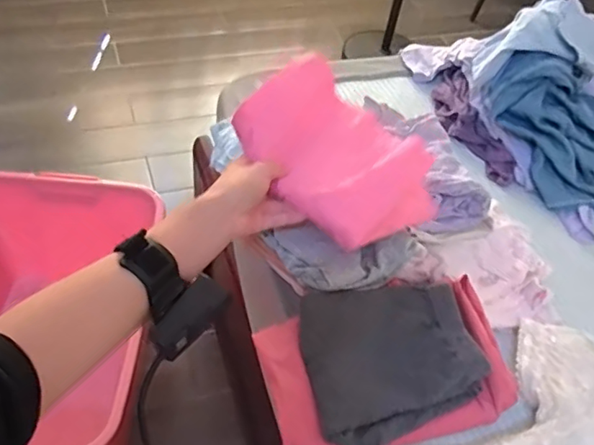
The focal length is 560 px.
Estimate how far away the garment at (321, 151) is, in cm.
57.4
